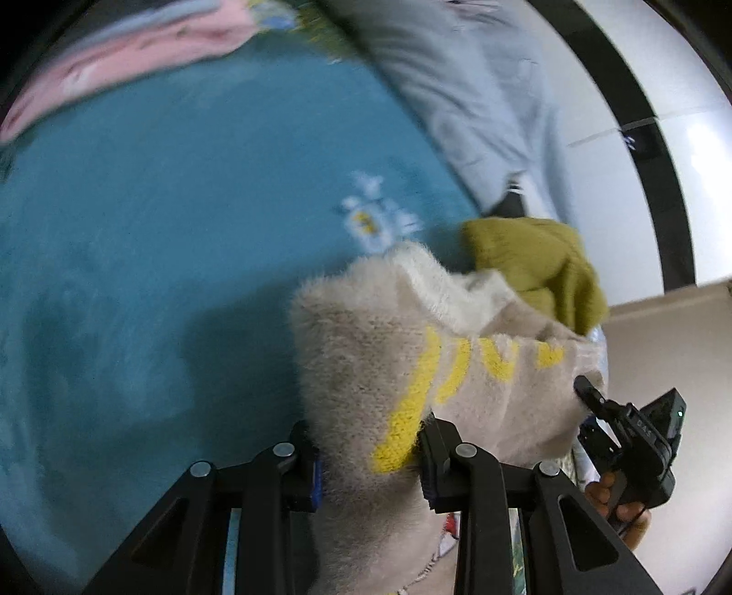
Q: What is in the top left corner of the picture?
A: It is a stack of folded cloth, including a pink piece.
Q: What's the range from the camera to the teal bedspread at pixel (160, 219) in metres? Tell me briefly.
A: It's 0.132 m away.
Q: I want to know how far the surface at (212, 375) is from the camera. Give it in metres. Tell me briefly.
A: Roughly 0.142 m from the viewpoint.
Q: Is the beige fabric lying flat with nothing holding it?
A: No, grippers are holding it.
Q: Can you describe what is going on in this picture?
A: Black gripper jaws are holding a fuzzy beige piece of fabric with yellow marks over a blue-teal cloth surface. A second black gripper on the right holds another part of the same fabric, with a hand visible next to it. More cloth items lie toward the top of the view.
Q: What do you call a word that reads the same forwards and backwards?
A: A palindrome
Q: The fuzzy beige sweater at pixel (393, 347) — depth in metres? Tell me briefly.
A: Depth: 0.092 m.
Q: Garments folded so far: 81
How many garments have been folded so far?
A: So far, 81 garments have been folded.
